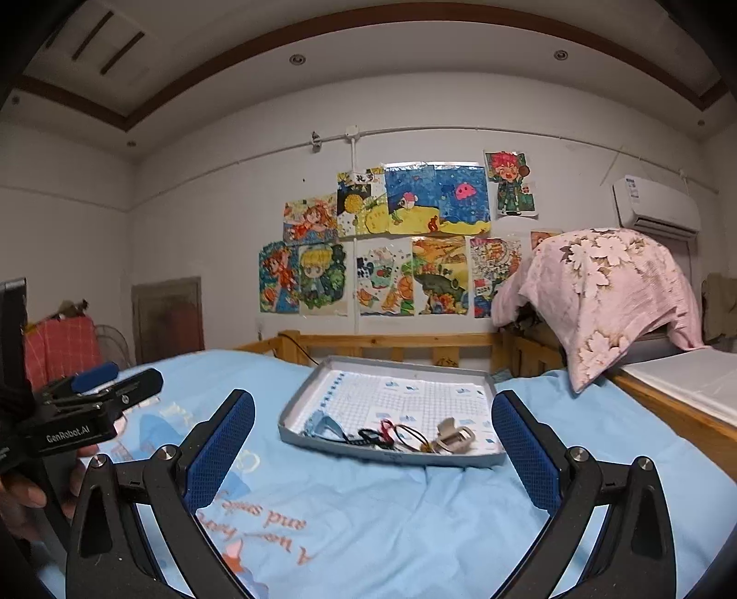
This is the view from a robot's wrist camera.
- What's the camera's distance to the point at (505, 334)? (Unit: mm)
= 1149
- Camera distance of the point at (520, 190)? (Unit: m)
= 1.174
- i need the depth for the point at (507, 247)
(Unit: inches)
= 47.6
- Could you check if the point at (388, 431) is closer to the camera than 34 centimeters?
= No
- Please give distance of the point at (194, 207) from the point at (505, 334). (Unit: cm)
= 200.8
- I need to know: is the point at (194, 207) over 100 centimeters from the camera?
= Yes
